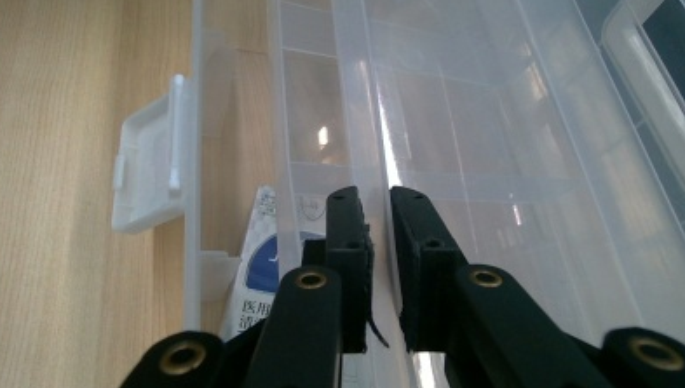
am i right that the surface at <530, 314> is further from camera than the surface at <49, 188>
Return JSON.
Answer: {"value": false}
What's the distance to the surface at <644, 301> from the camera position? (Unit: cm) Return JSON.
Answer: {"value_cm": 20.2}
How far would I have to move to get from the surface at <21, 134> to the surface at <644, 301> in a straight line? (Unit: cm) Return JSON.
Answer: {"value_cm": 37.9}
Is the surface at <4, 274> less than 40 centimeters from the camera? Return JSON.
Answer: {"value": true}
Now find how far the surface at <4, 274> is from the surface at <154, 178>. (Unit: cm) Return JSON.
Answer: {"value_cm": 11.0}
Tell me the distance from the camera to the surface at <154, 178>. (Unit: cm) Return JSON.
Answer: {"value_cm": 18.1}
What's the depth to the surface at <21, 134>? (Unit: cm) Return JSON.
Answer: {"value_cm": 23.8}
